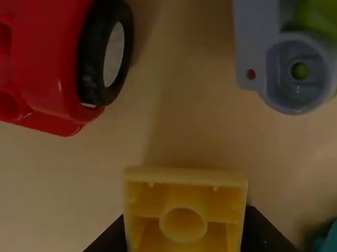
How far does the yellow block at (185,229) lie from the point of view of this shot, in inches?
About 3.0 in from the camera.
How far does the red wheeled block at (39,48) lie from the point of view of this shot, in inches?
About 2.1 in from the camera.
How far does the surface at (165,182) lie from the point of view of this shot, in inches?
About 2.9 in from the camera.
